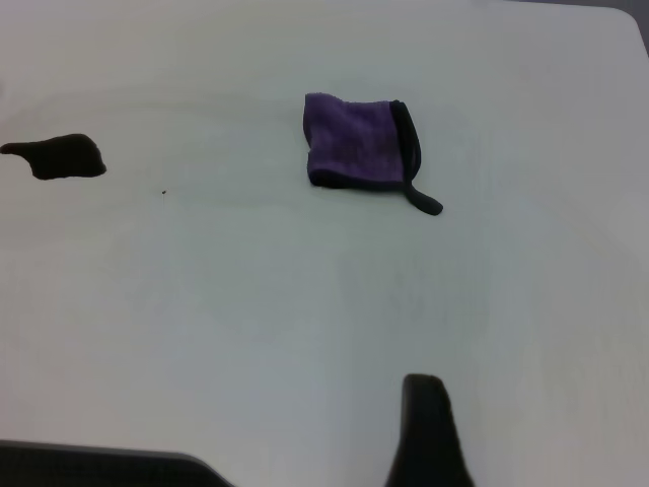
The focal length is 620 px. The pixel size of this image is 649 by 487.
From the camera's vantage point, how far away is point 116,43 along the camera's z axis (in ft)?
2.291

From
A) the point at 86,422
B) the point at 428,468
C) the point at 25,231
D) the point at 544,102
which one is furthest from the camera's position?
the point at 544,102

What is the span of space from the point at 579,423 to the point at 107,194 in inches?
17.84

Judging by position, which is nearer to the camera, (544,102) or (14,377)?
(14,377)

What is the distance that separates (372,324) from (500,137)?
25.5 cm

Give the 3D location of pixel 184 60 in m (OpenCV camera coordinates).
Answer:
(-0.149, -0.208, 0.686)

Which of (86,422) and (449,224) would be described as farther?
(449,224)

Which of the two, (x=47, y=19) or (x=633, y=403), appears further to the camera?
(x=47, y=19)

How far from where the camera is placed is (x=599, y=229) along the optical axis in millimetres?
576

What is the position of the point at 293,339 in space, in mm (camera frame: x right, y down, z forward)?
(-21, 75, 510)

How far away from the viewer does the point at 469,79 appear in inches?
26.75

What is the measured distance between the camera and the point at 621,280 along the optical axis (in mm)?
547

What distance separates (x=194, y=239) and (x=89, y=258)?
0.299 feet

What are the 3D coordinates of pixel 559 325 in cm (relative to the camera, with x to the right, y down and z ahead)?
(20.2, 6.4, 52.2)

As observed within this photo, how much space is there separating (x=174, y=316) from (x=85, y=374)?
82 millimetres

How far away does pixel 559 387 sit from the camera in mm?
493

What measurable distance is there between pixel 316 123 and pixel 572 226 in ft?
0.866

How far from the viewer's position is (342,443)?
0.466 m

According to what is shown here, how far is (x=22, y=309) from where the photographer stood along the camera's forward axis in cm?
51.9

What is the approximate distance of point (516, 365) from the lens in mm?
502

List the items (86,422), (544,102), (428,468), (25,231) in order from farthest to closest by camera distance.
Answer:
(544,102) → (25,231) → (86,422) → (428,468)

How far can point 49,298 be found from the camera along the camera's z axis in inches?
20.70

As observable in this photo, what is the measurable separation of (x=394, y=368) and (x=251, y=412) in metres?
0.119
